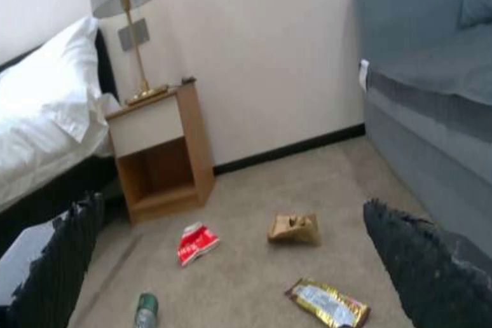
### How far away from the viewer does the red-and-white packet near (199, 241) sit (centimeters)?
Around 115.3 cm.

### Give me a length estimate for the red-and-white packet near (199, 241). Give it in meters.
I'd put the red-and-white packet near (199, 241) at 0.143 m.

